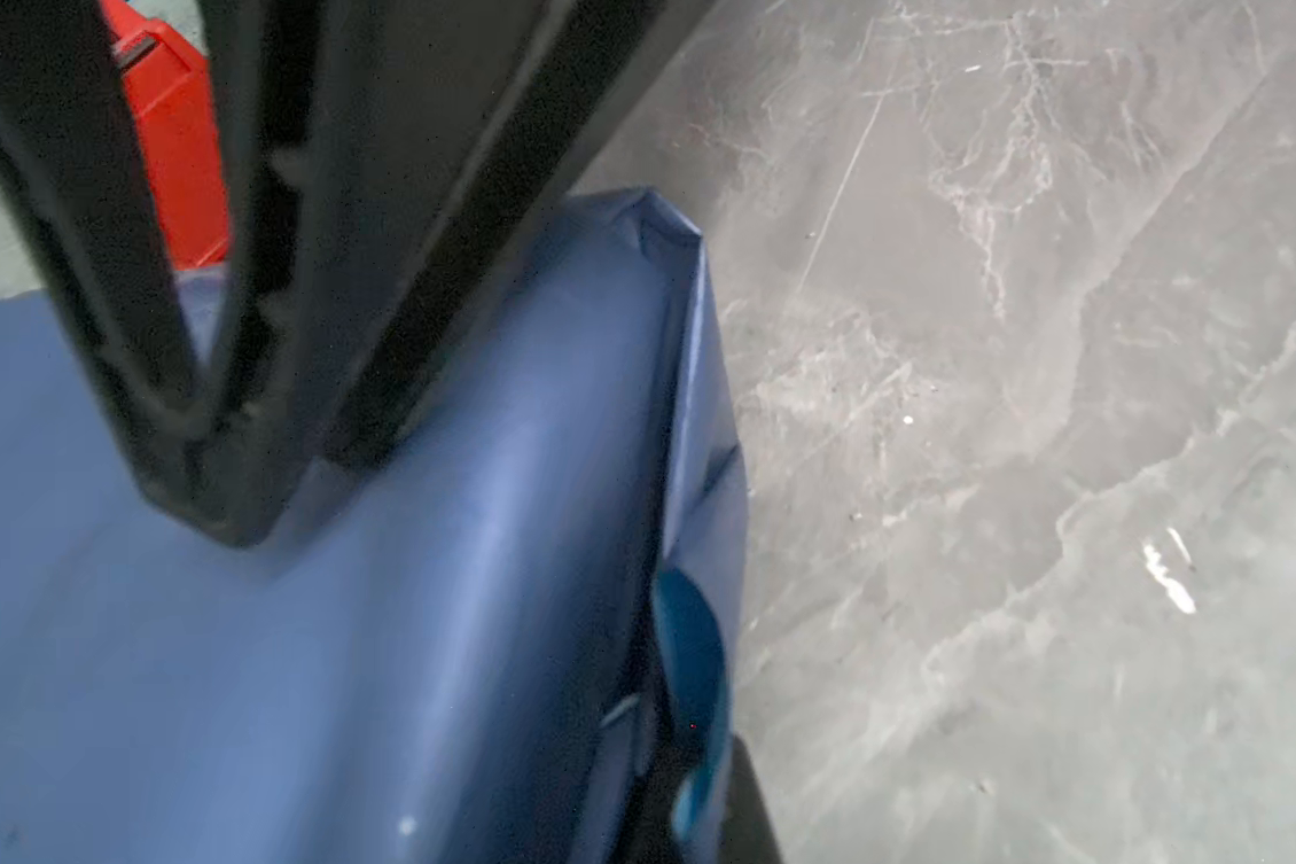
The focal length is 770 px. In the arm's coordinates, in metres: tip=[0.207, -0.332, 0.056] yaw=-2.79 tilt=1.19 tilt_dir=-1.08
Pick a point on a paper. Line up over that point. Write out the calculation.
Paper: pixel (9, 659)
Where the gripper would land: (796, 851)
Offset right in the image ≈ -0.086 m
Offset up in the image ≈ 0.016 m
Image right, in the arm's axes = (cos(yaw), sin(yaw)) = (cos(-2.79), sin(-2.79)) = (-0.939, -0.344)
Image up, in the arm's axes = (-sin(yaw), cos(yaw)) = (0.344, -0.939)
Move = offset right × image right + offset up × image up = -0.086 × (-0.939, -0.344) + 0.016 × (0.344, -0.939) = (0.086, 0.015) m
Goal = tip + move = (0.207, -0.332) + (0.086, 0.015) = (0.293, -0.317) m
Distance to move = √(0.086² + 0.015²) = 0.087 m
Lined up to begin with (within 0.02 m)? 0.087 ≥ 0.02, so no
